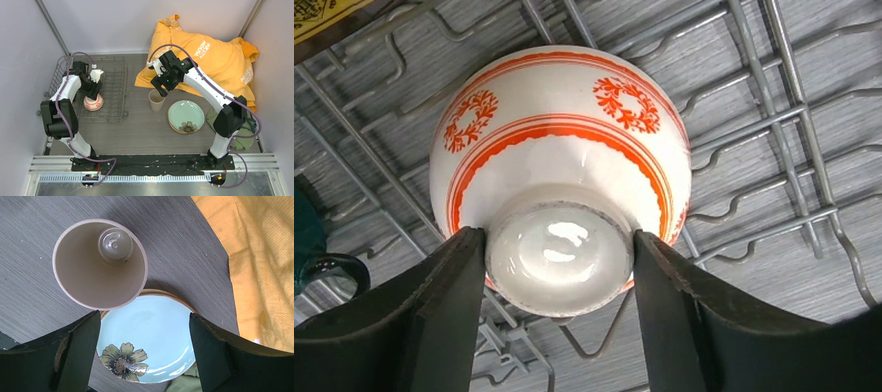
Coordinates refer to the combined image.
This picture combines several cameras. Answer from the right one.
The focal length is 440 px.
What would you say the width of the small white-and-red bowl at 557,136 is (centimetres)? 8.6
What's the camera's distance to the small white-and-red bowl at 557,136 (centimetres)? 13.8
